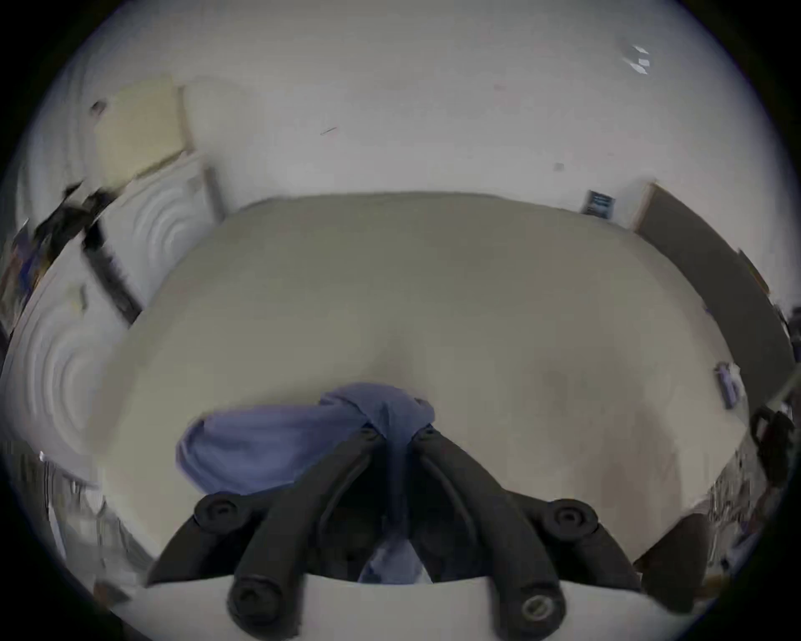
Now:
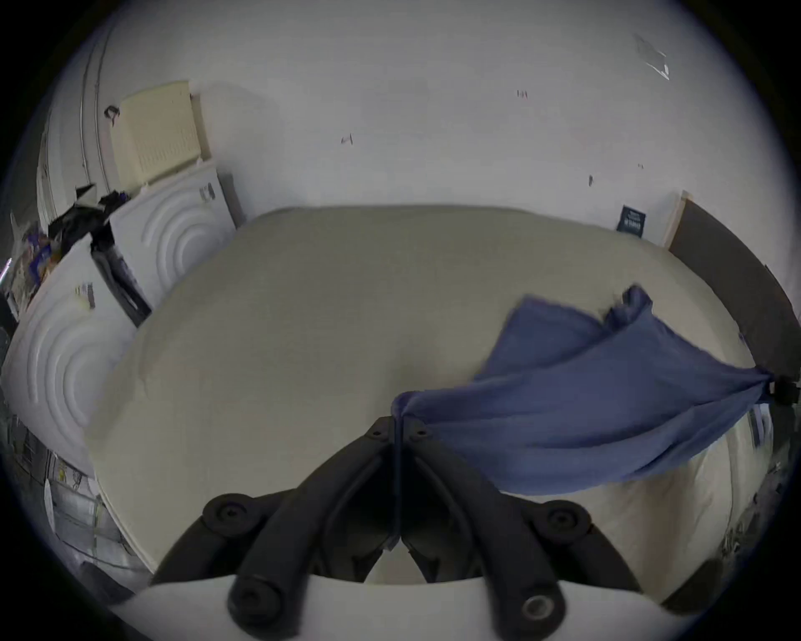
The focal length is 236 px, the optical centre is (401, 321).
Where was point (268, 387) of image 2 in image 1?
[275, 356]
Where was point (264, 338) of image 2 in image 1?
[265, 316]
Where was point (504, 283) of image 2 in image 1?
[474, 261]
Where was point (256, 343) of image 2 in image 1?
[259, 321]
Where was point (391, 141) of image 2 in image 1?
[370, 133]
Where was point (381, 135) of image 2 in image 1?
[361, 127]
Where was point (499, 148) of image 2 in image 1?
[472, 139]
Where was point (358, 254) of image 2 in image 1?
[343, 240]
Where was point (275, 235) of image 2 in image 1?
[262, 224]
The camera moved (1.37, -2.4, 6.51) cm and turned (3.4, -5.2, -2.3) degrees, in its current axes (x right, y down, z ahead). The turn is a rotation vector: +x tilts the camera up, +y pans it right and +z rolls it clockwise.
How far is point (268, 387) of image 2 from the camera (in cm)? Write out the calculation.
In image 1: (275, 356)
Lens distortion: too large to triangulate
Estimated depth ≈ 29.2 cm
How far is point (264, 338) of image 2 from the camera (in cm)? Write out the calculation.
In image 1: (265, 316)
Lens distortion: too large to triangulate
Estimated depth ≈ 35.7 cm
